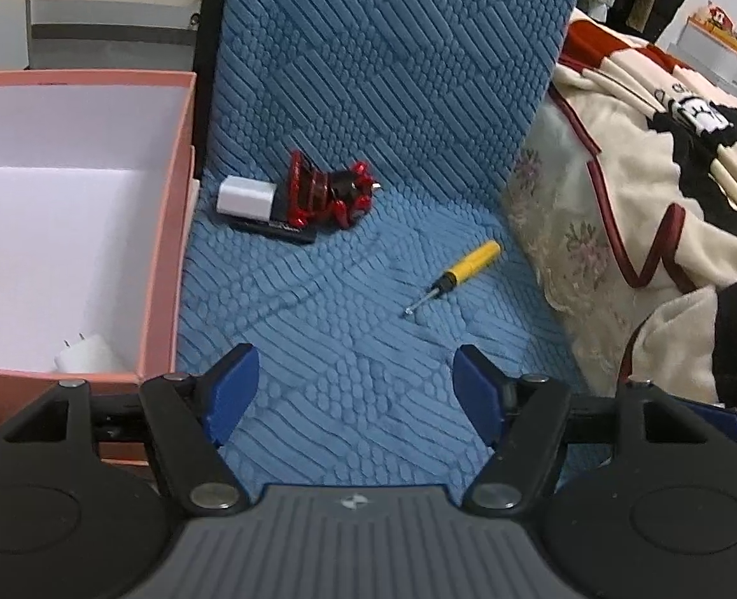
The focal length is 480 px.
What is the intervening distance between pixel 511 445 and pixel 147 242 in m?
0.391

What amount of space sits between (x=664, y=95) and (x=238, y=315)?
0.541 metres

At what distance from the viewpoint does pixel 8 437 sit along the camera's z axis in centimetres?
6.9

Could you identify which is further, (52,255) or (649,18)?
(649,18)

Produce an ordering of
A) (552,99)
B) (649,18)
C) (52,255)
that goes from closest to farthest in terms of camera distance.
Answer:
(52,255) < (552,99) < (649,18)

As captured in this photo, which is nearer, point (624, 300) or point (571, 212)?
point (624, 300)

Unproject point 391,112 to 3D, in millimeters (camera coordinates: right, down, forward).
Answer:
(24, -192, 467)

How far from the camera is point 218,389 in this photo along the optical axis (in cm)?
10.8

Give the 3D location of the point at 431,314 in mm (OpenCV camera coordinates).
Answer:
(55, 13, 420)

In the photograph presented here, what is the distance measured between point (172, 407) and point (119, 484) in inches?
1.14

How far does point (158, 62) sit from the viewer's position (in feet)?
4.896

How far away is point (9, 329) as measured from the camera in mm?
291

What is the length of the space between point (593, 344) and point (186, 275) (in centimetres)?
36.5

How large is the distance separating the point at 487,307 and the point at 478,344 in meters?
0.051

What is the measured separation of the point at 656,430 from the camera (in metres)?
0.083

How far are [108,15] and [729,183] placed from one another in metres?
2.071

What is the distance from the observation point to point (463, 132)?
1.613ft

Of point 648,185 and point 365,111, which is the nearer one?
point 648,185

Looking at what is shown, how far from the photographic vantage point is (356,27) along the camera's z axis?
0.399 meters

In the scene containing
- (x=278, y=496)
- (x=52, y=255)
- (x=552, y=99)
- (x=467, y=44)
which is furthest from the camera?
(x=552, y=99)

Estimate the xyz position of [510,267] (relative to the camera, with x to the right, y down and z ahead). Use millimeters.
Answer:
(153, -33, 501)

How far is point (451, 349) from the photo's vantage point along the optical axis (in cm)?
39.7

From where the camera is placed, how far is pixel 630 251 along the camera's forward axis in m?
0.370
